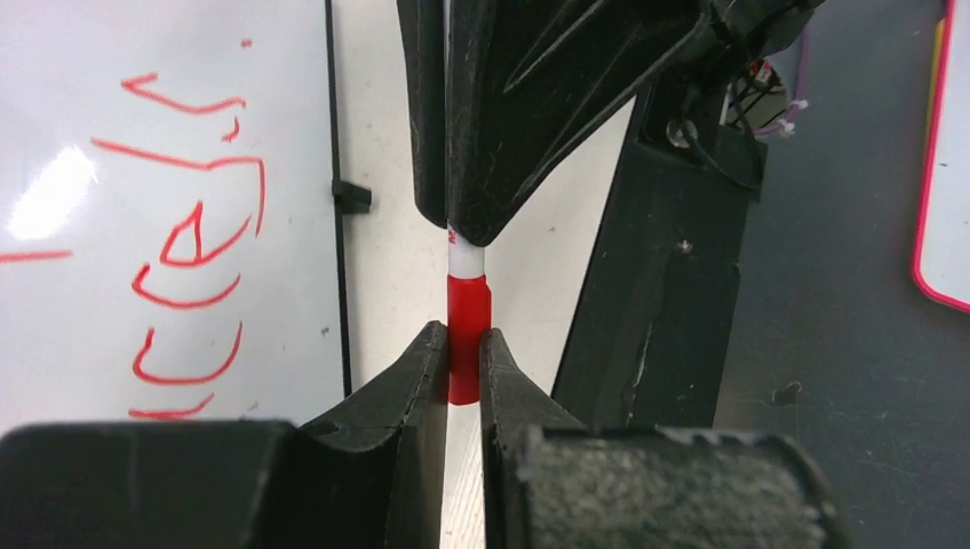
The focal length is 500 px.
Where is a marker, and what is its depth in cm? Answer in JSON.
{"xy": [469, 294], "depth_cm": 14.0}
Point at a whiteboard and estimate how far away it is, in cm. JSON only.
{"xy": [169, 292], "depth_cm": 26.6}
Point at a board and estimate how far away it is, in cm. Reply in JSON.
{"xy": [940, 262], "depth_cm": 46.2}
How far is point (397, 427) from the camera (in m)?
0.07
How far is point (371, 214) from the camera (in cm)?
38.3
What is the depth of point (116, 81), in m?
0.27
